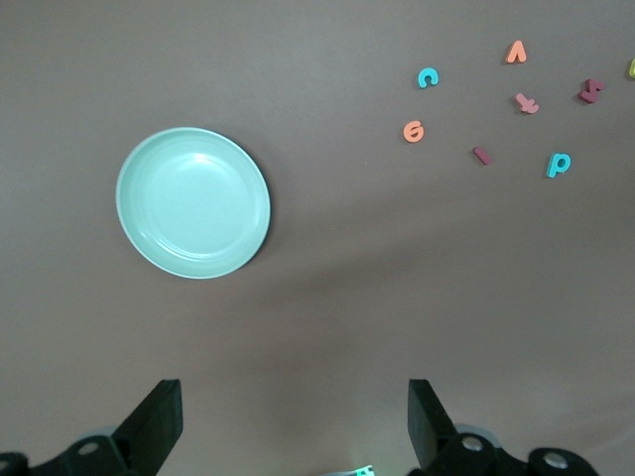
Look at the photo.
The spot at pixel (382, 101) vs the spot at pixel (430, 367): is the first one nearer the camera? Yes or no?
Yes.
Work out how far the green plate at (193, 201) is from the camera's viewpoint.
Around 51.2 cm.
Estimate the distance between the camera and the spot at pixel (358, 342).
Its depth is about 57.5 cm.
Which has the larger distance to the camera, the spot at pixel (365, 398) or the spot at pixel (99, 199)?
The spot at pixel (365, 398) lies farther out.
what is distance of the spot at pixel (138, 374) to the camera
The camera is 58.6 cm from the spot at pixel (138, 374).
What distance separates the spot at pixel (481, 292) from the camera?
Roughly 55.6 cm.
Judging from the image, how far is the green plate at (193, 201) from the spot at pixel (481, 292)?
Roughly 42.4 cm.
